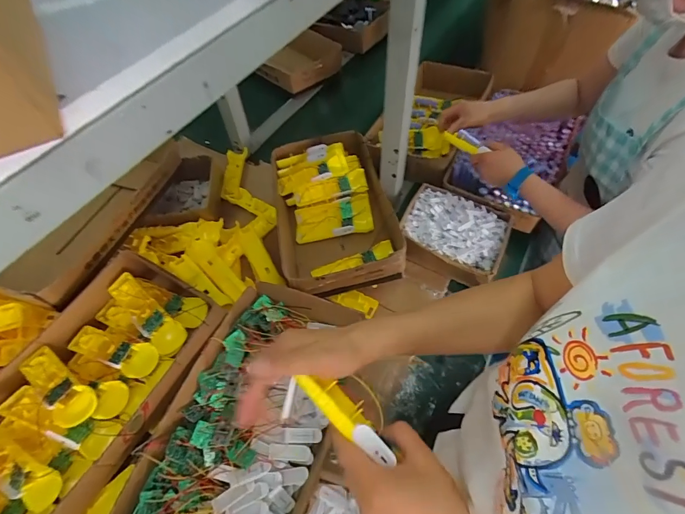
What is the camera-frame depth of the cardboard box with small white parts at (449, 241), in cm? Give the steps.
Edge pixels: (404, 212), (504, 256)
True size across the line of sight ≈ 23.3 cm
Size in the image = √((504 - 404)² + (256 - 212)²) = 109 px
Focal length ≈ 370 px
Distance = focal length · true size / size in the image = 370 · 23.3 / 109 = 79.1 cm
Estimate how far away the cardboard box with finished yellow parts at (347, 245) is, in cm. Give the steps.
Edge pixels: (315, 137), (352, 289)
True size across the line of sight ≈ 33.4 cm
Size in the image = √((352 - 315)² + (289 - 137)²) = 156 px
Distance = focal length · true size / size in the image = 370 · 33.4 / 156 = 79.2 cm
